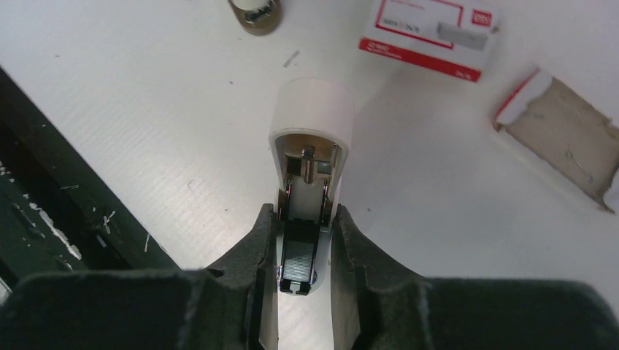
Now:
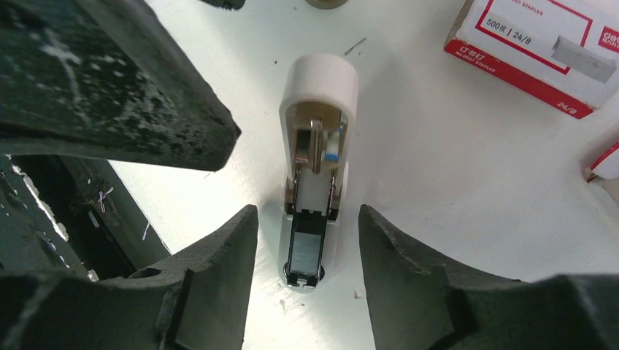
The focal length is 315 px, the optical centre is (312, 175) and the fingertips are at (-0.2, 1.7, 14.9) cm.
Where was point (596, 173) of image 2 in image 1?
[499, 122]
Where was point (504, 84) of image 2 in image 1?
[410, 66]
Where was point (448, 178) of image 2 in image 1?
[386, 148]
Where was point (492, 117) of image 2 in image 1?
[409, 94]
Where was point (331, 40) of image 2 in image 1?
[273, 58]
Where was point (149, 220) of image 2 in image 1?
[149, 232]
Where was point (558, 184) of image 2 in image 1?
[477, 137]
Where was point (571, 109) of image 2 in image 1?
[466, 75]
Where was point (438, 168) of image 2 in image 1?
[376, 142]
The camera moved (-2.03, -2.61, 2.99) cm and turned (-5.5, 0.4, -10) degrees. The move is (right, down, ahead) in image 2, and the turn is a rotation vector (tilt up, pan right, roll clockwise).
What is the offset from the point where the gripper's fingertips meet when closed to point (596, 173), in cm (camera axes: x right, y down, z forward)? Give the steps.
Match in image 1: (499, 122)
Lens distortion: small
With the camera's turn undone = (499, 122) rotated by (5.5, -0.4, 10) degrees = (508, 125)
Shift in x = 508 - 596 = -88 px
Pixels from centre = 508 - 312 = 196 px
Depth = (focal length * move right - pixels from centre * move ahead) / shift = (315 * (-2.03) - 196 * 2.99) / (-88) = (-639.45 - 586.04) / (-88) = -1225.49 / (-88) = 13.9 cm
Right of the camera: about 12.7 cm
Down from the camera: about -0.1 cm
Offset = (right, down, depth) - fingertips = (12.7, -0.1, 13.9) - (-0.2, 1.7, 14.9) = (12.9, -1.8, -1.0) cm
Would the fingertips close on that exact spot? no
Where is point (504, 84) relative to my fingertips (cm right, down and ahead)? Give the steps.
Match in image 1: (410, 66)
Lens distortion: small
With the camera's turn undone = (410, 66) rotated by (5.5, -0.4, 10) degrees = (432, 51)
Shift in x = 432 - 504 = -72 px
Pixels from centre = 432 - 312 = 120 px
Depth = (focal length * move right - pixels from centre * move ahead) / shift = (315 * (-2.03) - 120 * 2.99) / (-72) = (-639.45 - 358.8) / (-72) = -998.25 / (-72) = 13.9 cm
Right of the camera = (x - centre x) * depth / focal length = (504 - 312) * 13.9 / 315 = 8.5 cm
Down from the camera = (y - centre y) * depth / focal length = (84 - 175) * 13.9 / 315 = -4.0 cm
Offset = (right, down, depth) - fingertips = (8.5, -4.0, 13.9) - (-0.2, 1.7, 14.9) = (8.7, -5.7, -1.0) cm
Would the fingertips close on that exact spot? no
